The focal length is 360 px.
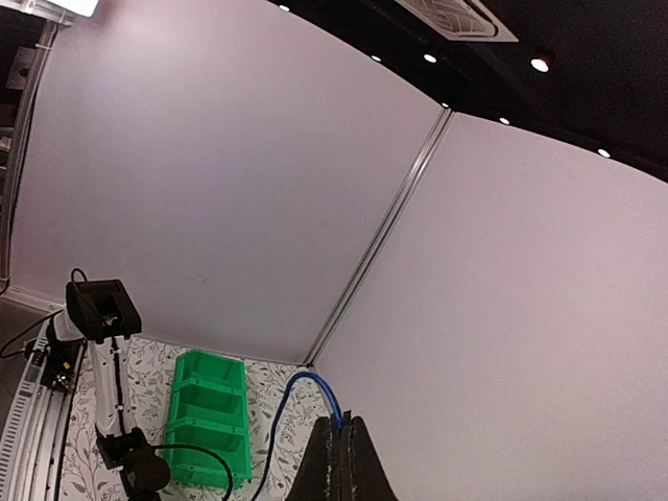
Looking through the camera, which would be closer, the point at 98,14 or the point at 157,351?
the point at 98,14

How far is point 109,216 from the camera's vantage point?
76.9cm

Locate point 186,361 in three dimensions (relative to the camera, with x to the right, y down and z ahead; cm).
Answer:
(-39.2, 29.9, 84.9)

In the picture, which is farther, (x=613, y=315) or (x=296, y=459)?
(x=296, y=459)

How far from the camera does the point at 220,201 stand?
86.6cm

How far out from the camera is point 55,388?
1.874 ft

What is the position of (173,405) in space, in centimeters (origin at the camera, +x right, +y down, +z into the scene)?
(-36.7, 35.7, 69.8)

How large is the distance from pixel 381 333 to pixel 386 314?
0.178 feet

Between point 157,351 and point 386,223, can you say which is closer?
point 157,351

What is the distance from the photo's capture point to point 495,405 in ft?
1.994

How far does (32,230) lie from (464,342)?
1099mm

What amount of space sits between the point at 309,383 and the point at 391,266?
1.497 feet

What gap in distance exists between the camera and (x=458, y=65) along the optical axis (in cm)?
281.4

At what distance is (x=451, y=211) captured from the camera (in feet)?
2.859

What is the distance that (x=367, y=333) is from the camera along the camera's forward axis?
1.011 metres

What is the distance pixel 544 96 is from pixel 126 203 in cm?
327.6

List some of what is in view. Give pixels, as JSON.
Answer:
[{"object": "blue cable", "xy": [331, 399]}]

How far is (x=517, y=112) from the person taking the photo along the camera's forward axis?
3.054 meters
